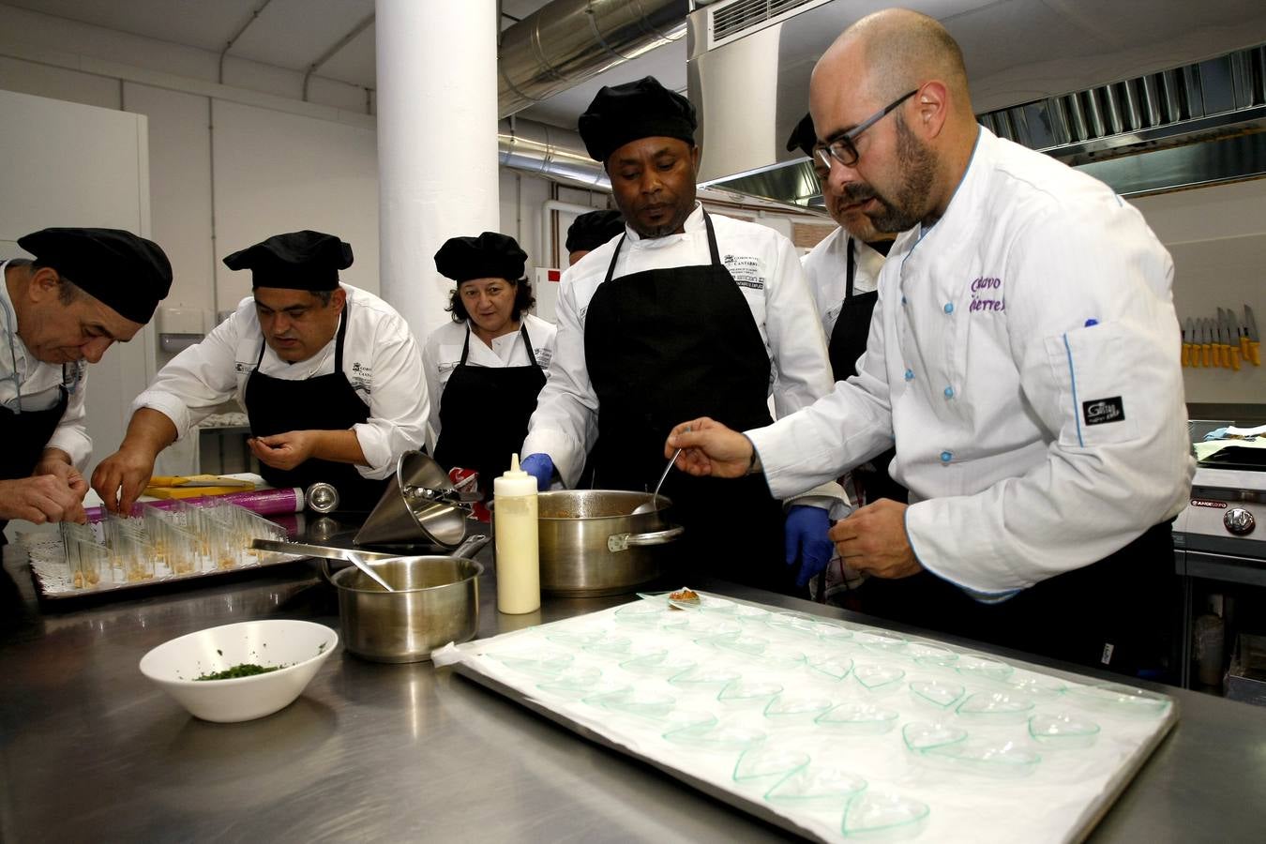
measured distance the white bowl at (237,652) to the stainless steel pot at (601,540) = 0.51 meters
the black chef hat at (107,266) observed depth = 2.03 meters
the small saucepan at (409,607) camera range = 1.25 meters
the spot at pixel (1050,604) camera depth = 1.45 meters
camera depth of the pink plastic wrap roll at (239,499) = 2.13 meters
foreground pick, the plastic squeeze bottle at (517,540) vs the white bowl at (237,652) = the white bowl
